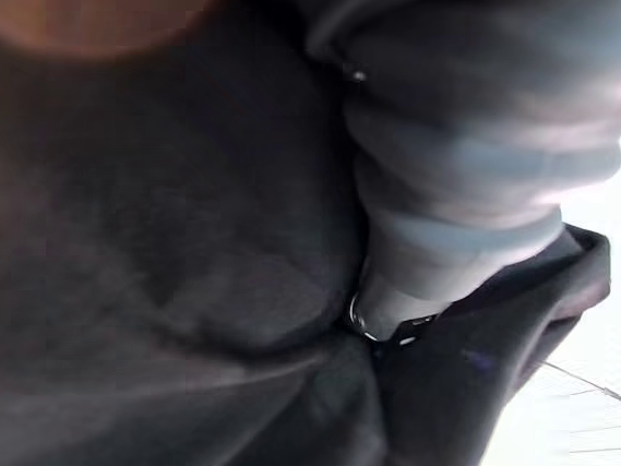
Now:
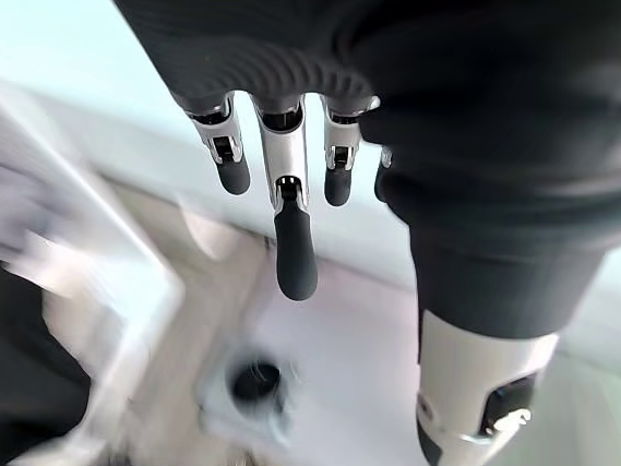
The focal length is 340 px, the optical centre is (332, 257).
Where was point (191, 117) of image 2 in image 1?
moved
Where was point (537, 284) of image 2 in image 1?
moved
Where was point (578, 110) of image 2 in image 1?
moved
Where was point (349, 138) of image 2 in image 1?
moved
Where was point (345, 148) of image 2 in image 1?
moved
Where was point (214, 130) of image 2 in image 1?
moved
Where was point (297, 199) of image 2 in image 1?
moved
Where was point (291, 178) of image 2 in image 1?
moved
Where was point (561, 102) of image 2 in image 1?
moved
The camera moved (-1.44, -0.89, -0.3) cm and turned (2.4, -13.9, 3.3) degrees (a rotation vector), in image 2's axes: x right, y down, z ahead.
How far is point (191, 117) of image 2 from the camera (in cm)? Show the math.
Same point in image 1: it moved, so can't triangulate
Depth by eye ≈ 12.2 cm
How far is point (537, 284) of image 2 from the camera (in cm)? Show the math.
Same point in image 1: it moved, so can't triangulate
Depth by eye ≈ 6.9 cm
